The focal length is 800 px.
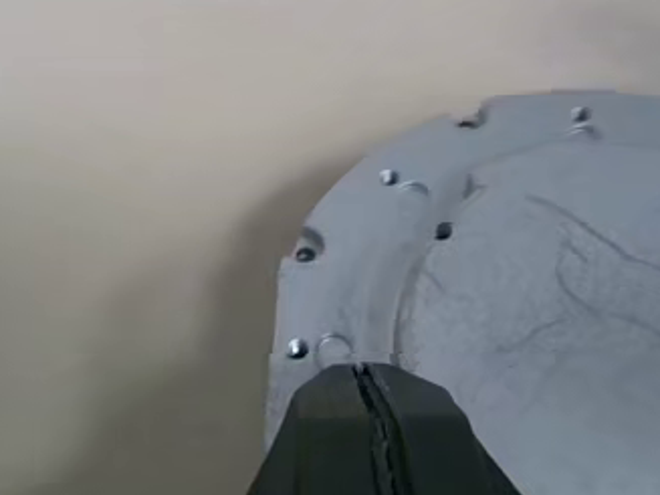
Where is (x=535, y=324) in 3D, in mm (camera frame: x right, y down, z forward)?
(29, 11, 113)

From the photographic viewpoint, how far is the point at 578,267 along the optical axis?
0.390 ft

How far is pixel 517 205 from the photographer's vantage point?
126mm

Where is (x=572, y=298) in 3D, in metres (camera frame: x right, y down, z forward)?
(0.035, 0.007, 0.116)

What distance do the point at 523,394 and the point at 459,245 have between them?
0.085ft

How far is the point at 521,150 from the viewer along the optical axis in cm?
13.4

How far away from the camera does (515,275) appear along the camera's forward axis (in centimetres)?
11.8

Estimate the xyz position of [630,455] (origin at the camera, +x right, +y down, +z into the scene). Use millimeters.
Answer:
(38, 27, 101)

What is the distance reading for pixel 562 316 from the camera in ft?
0.374

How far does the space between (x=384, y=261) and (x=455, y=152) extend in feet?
0.085

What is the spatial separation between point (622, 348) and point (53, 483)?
8.8 centimetres

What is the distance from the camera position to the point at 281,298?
0.116 metres

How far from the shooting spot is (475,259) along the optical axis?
0.120 m

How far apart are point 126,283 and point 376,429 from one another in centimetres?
8.3

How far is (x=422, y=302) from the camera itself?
11.6cm

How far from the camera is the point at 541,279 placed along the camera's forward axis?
117mm
